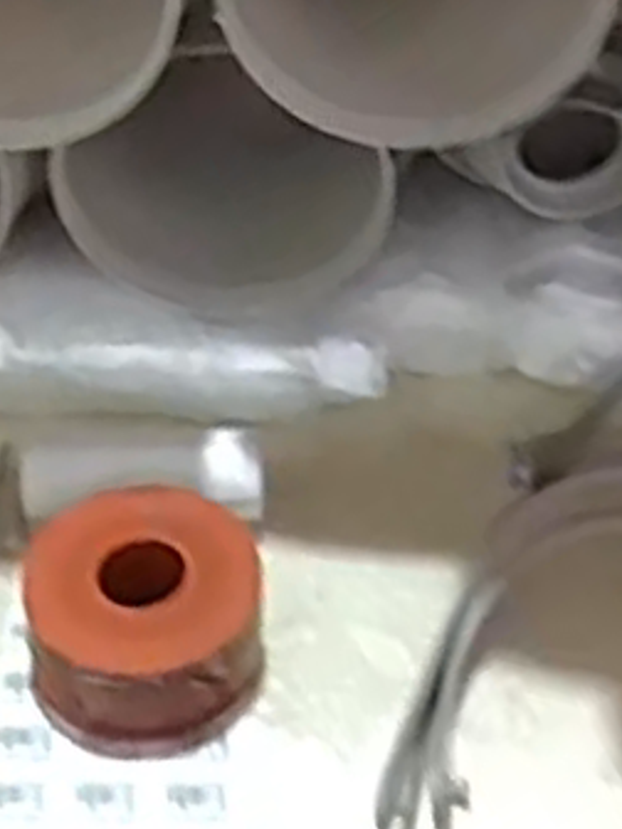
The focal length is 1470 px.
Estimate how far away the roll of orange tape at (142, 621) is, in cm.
62.2
